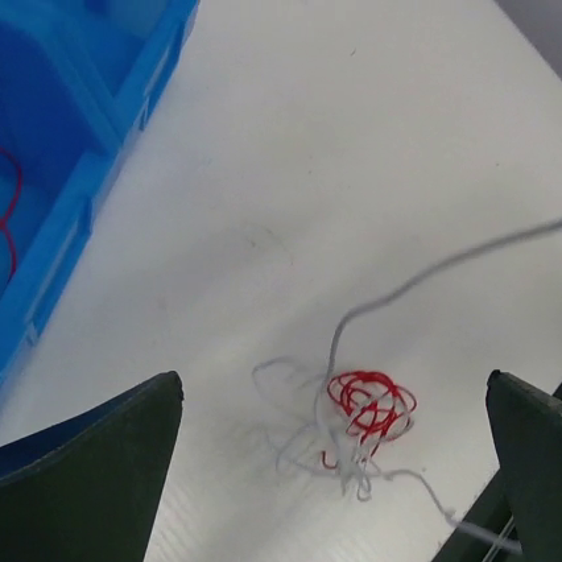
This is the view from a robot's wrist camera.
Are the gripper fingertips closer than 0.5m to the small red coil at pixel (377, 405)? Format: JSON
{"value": true}

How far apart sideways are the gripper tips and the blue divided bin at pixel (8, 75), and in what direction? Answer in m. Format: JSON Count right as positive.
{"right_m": -0.150}

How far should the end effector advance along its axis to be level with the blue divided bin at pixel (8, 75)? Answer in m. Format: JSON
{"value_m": 0.155}

